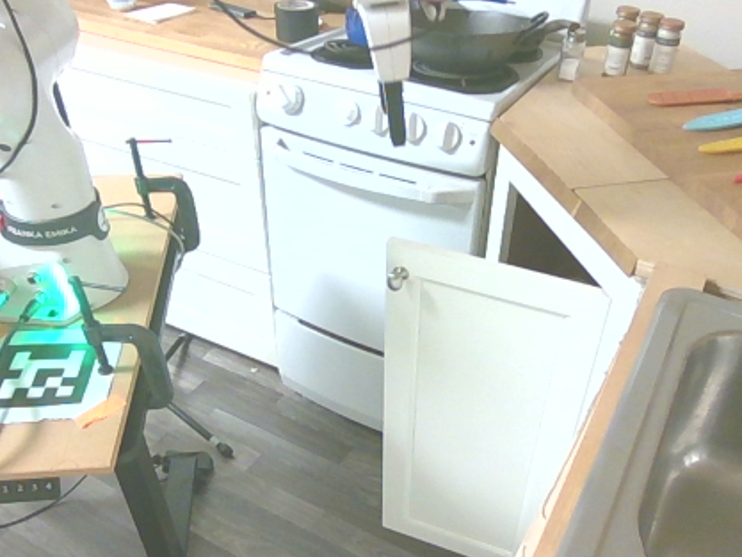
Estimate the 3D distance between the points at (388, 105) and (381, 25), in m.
0.109
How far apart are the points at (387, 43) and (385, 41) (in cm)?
0.3
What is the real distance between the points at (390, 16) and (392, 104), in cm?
11.3
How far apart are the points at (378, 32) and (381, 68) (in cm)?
3.6
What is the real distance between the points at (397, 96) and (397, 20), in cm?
10.2
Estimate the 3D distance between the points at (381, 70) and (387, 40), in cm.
3.2
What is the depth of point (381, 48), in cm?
73.8
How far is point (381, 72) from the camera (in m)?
0.751
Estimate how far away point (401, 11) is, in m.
0.726
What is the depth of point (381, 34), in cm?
73.1
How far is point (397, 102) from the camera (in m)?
0.818
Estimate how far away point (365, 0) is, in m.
0.719
